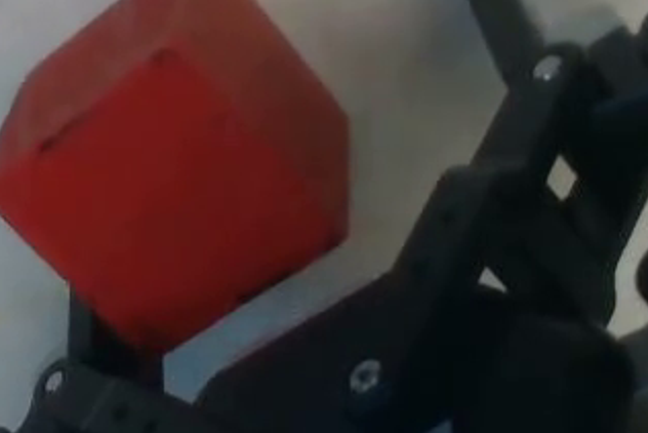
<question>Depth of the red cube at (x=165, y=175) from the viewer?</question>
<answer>21.6 cm</answer>
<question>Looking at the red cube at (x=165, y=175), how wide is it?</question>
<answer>6.5 cm</answer>
